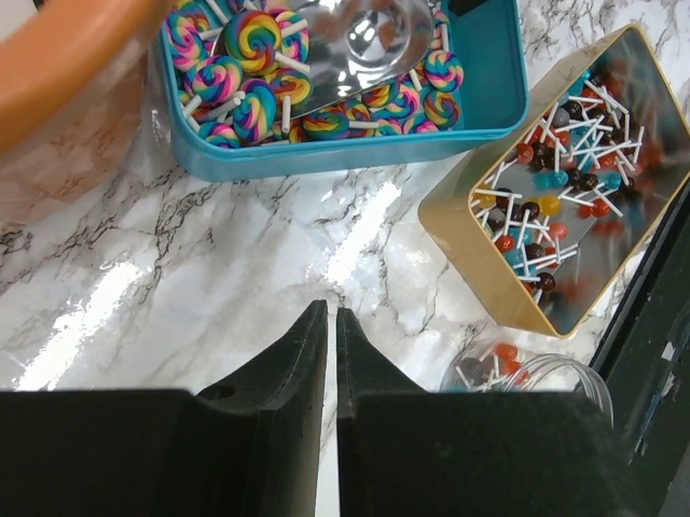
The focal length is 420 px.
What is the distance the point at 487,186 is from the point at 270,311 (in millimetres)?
160

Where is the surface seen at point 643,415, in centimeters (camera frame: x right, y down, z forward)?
(25.3, 13.0, 35.7)

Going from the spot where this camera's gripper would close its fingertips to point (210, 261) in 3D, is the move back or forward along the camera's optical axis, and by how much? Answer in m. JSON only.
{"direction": "forward", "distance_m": 0.074}

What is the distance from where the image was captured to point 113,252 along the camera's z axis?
205mm

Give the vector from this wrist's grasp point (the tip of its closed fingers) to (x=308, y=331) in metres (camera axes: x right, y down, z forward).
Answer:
(-0.005, 0.000, -0.031)

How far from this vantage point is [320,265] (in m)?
0.246

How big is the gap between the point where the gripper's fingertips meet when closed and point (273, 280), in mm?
94

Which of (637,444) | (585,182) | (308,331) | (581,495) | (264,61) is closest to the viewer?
(581,495)

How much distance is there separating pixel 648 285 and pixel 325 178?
31.0cm

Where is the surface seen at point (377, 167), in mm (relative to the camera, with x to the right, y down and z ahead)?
(18, -59, 260)

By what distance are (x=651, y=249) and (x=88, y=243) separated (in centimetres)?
42.2

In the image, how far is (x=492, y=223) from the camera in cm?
27.8

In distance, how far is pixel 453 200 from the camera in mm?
238

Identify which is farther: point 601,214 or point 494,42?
point 601,214

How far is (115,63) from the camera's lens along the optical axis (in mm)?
63

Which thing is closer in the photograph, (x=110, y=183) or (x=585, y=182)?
(x=110, y=183)

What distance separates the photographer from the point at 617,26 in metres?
0.340

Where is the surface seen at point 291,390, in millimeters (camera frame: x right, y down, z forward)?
(-11, 24, 81)

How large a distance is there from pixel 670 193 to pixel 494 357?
6.89 inches

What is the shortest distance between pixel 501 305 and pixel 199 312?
0.185 m

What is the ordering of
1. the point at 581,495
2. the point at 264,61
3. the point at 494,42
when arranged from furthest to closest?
the point at 494,42 → the point at 264,61 → the point at 581,495

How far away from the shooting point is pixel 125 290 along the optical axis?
0.208 m

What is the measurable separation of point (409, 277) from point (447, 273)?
30mm

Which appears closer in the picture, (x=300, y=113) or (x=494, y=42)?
(x=300, y=113)

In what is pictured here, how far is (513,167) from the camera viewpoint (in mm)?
291

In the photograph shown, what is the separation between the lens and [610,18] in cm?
33.8

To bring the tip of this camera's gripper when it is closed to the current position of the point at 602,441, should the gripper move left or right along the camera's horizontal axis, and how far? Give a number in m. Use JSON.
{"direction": "right", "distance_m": 0.026}
